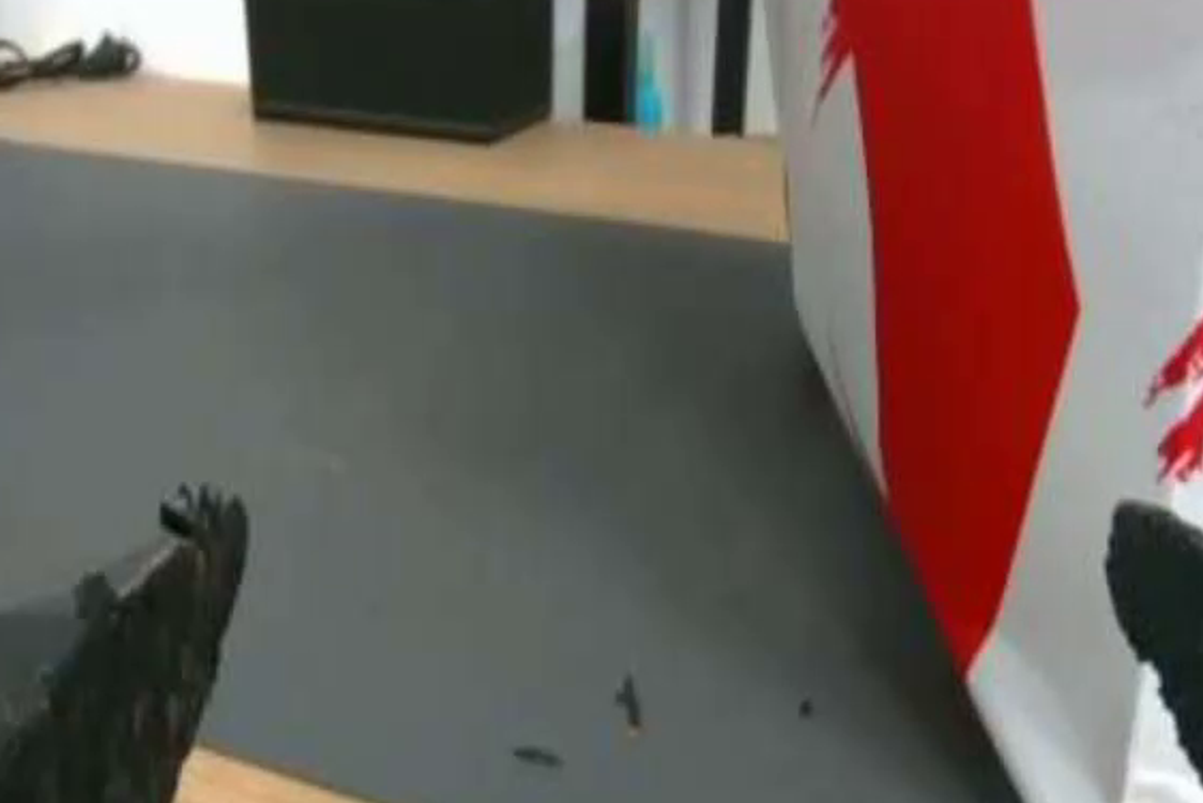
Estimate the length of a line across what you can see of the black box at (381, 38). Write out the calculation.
Actual size ≈ 22.6 cm
Edges: (249, 31), (550, 47)
Size in pixels = sqrt((550 - 249)^2 + (47 - 31)^2) = 301 px
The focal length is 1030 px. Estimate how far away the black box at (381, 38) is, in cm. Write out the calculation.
Distance = focal length * actual size / size in pixels = 1030 * 22.6 / 301 = 77.3 cm
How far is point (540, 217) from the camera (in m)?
0.605
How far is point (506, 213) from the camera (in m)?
0.611
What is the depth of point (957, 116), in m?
0.195
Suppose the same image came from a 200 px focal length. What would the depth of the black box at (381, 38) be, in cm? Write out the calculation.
Distance = focal length * actual size / size in pixels = 200 * 22.6 / 301 = 15.0 cm
